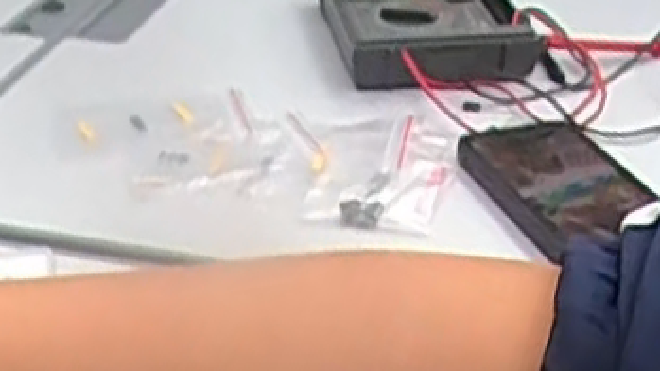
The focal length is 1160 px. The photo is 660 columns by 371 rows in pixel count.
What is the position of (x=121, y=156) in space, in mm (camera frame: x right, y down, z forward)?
(-115, -16, 652)

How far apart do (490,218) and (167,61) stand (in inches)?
10.51

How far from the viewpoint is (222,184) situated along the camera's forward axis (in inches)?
24.77

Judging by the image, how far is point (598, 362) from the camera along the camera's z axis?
25.9 centimetres

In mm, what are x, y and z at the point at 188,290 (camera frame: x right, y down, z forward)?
(-34, 25, 281)

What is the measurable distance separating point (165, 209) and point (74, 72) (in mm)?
167

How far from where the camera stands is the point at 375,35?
0.713 m

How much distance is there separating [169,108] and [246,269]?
0.423 m

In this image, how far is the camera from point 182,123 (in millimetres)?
680

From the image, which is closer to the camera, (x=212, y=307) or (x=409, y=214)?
(x=212, y=307)

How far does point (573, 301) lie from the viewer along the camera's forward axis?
0.872ft

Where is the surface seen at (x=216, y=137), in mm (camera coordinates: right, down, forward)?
(-64, -27, 665)

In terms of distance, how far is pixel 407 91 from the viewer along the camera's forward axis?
2.275ft

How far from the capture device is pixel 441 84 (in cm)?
70.0

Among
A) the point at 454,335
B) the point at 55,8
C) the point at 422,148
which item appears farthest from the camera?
the point at 55,8

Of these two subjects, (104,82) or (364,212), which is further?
(104,82)

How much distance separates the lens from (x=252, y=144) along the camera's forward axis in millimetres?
656

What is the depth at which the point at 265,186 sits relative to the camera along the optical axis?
24.47 inches

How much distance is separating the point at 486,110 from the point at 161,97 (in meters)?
0.195

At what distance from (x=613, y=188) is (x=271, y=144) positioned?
190 millimetres

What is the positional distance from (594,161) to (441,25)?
0.505 feet

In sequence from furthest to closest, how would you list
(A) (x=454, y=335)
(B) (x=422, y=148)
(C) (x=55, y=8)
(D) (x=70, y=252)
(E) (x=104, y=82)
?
(C) (x=55, y=8)
(E) (x=104, y=82)
(B) (x=422, y=148)
(D) (x=70, y=252)
(A) (x=454, y=335)

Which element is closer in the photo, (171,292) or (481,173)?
(171,292)
